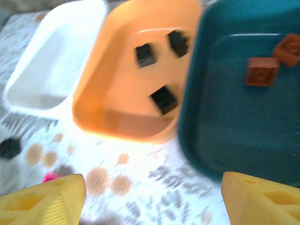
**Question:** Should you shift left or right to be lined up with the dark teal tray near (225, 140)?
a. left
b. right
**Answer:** b

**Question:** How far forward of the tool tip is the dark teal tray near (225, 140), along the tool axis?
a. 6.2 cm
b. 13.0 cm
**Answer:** b

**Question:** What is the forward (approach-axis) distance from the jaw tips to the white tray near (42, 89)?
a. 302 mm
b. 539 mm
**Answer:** a

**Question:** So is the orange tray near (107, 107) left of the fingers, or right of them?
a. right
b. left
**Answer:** b

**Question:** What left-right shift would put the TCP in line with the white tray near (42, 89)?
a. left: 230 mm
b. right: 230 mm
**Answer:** a

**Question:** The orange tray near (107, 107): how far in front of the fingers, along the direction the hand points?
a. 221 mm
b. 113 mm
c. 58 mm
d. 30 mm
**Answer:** a

